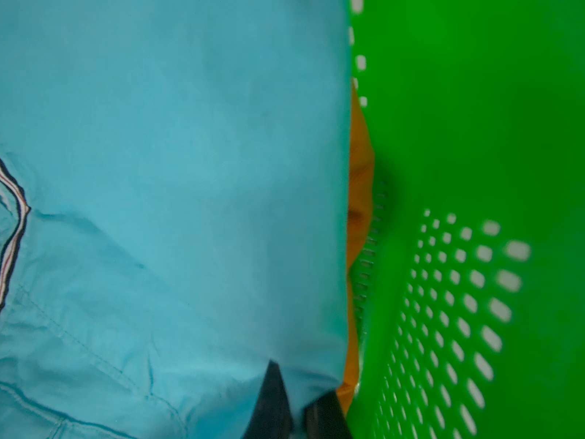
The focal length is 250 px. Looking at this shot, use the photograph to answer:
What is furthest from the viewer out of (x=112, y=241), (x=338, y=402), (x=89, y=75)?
(x=112, y=241)

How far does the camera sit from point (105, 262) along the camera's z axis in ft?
0.391

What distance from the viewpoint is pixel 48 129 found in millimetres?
105

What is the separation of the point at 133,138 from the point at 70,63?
3.7cm

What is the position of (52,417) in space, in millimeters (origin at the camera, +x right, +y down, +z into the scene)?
(-120, 93, 127)

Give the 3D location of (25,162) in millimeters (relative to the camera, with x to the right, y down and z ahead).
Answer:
(-124, -24, 118)

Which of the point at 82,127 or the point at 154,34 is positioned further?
the point at 82,127

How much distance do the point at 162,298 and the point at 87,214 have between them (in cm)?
4.8

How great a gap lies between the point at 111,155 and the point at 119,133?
11 millimetres

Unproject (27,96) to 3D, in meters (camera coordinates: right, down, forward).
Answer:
(-0.106, -0.046, 0.102)

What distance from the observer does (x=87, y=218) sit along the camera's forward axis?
0.379 feet

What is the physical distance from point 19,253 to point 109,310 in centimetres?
5.3

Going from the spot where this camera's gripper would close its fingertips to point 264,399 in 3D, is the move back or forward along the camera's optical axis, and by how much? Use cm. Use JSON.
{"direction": "back", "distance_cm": 2.6}

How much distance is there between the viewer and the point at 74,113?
0.097 metres

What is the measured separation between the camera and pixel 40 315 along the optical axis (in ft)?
0.420

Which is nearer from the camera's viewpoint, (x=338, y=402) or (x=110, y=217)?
(x=338, y=402)

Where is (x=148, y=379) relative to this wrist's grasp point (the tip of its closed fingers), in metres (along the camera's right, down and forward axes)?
(-0.074, 0.022, 0.027)

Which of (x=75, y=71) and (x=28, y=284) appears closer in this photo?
(x=75, y=71)

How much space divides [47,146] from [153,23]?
0.257 feet

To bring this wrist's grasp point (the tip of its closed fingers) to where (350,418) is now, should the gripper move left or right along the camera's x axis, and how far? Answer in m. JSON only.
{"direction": "right", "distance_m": 0.032}

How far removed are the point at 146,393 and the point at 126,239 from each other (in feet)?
0.246

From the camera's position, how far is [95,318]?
0.124m

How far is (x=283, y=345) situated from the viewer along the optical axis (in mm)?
83

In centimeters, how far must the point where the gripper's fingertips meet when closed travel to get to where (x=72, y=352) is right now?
11.9

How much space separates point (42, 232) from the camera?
0.406ft

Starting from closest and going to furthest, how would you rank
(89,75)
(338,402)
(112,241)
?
(338,402) → (89,75) → (112,241)

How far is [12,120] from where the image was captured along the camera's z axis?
0.108m
